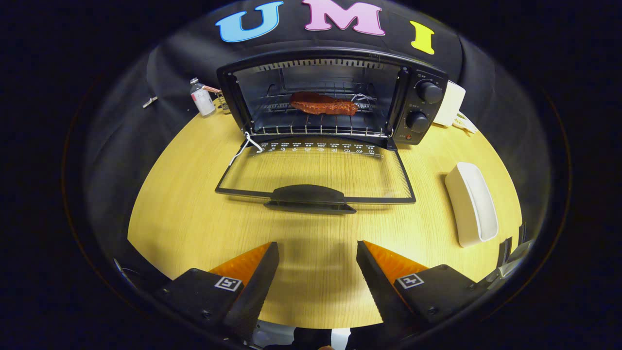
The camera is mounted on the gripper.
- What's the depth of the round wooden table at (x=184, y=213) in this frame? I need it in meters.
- The depth is 0.216 m.
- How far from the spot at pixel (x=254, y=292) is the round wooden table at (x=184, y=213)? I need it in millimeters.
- Best guess: 258 mm.
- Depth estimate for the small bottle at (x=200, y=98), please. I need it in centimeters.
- Close to 33.6 cm.
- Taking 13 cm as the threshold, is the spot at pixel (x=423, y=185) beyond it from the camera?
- yes
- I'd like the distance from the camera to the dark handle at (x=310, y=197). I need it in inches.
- Close to 7.2 in.
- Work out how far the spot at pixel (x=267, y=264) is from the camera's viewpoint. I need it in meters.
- Estimated at 0.104 m.
